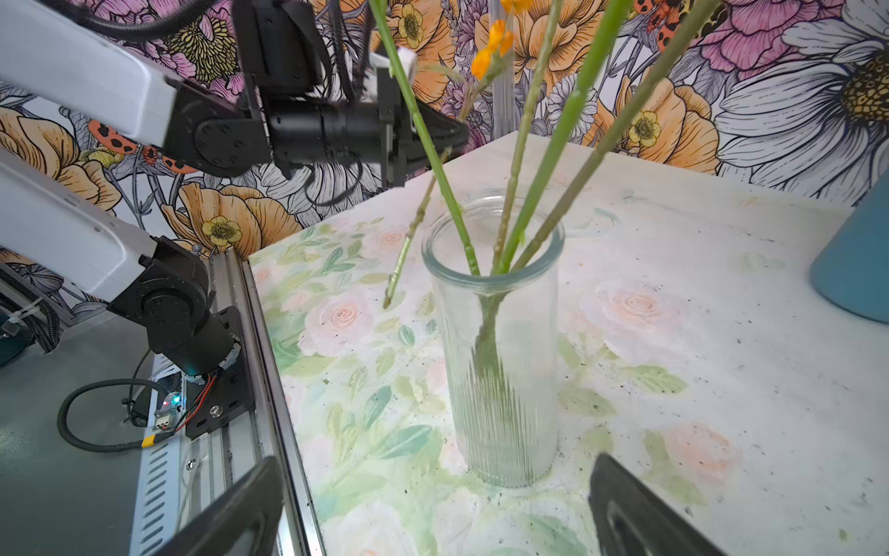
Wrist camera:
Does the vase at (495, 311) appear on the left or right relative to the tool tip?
right

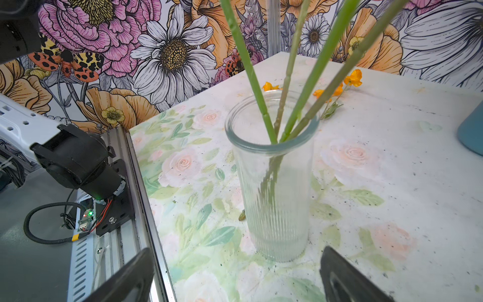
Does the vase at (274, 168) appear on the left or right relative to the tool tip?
right

